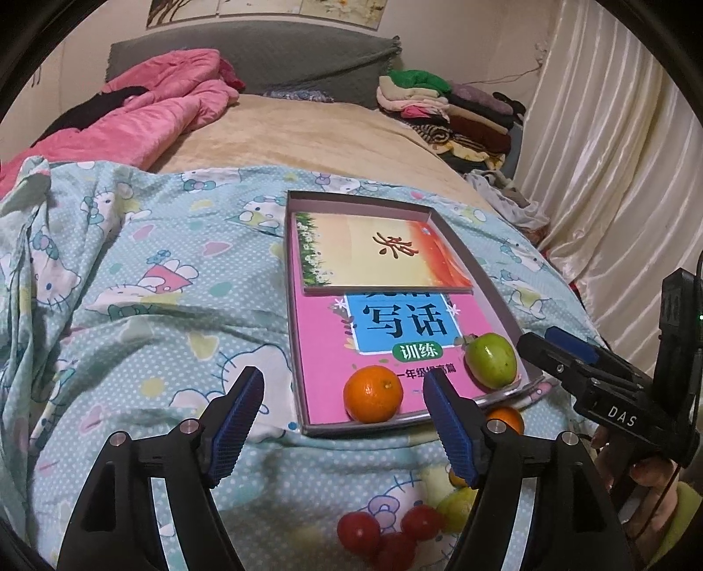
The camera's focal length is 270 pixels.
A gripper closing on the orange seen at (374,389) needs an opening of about 0.039 meters.
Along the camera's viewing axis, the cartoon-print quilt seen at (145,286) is 0.206 meters out.
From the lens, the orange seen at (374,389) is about 0.165 meters away.
